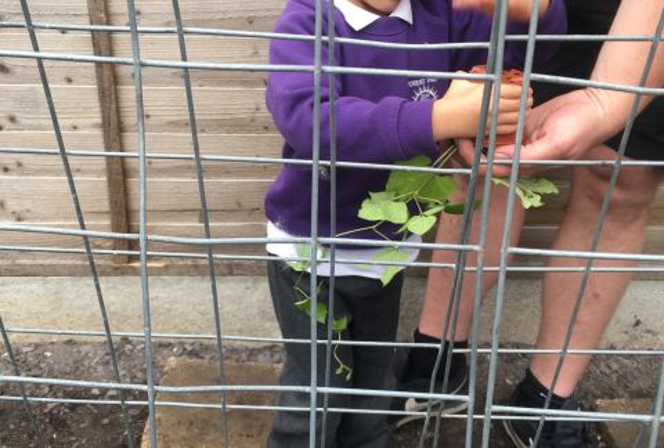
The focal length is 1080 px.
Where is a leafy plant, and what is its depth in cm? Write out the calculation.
Pixel: (408, 220)
Opposite edges: (298, 303), (544, 179)
Size in the image = √((544 − 298)² + (303 − 179)²) = 275 px
Physical size ≈ 30.9 cm
Distance = focal length × physical size / size in the image = 1080 × 30.9 / 275 = 121.4 cm
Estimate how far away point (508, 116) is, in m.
1.181
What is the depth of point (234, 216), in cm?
203.6
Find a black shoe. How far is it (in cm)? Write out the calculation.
Pixel: (436, 404)
Opposite edges: (390, 418), (466, 379)
Size in the image = √((466 − 390)² + (418 − 379)²) = 85 px
Physical size ≈ 14.5 cm
Distance = focal length × physical size / size in the image = 1080 × 14.5 / 85 = 184.2 cm
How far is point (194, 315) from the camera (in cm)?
212.8
